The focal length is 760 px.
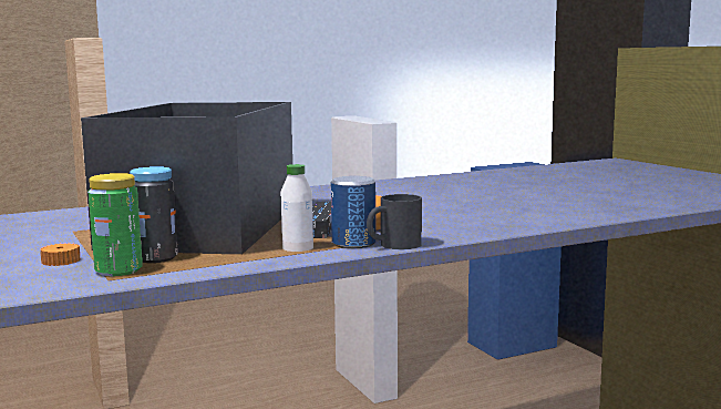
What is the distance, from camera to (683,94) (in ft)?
6.677

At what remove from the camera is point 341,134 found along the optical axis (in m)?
2.698

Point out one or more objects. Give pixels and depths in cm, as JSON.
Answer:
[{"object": "mug", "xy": [398, 222], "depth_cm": 123.5}, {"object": "can", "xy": [352, 211], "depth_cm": 123.4}, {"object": "jar", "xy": [156, 213], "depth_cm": 115.4}]

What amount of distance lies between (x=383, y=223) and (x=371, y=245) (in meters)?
0.044

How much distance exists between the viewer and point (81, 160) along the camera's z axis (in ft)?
8.225

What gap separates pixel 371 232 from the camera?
122.9 centimetres

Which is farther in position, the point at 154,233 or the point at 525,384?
the point at 525,384

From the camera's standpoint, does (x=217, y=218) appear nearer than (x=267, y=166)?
Yes

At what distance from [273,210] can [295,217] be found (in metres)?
0.198

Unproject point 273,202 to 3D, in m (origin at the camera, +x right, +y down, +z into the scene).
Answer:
(-0.163, -0.004, 1.411)

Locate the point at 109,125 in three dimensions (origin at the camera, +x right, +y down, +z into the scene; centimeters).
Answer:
(-40.3, -12.6, 120.8)

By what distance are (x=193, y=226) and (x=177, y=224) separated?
0.026 m

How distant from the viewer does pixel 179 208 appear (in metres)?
1.218

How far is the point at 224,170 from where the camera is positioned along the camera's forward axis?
119.5 centimetres

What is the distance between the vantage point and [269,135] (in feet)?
4.527

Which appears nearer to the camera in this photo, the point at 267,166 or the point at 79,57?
the point at 267,166

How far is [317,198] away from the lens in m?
1.689

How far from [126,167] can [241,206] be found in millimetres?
198
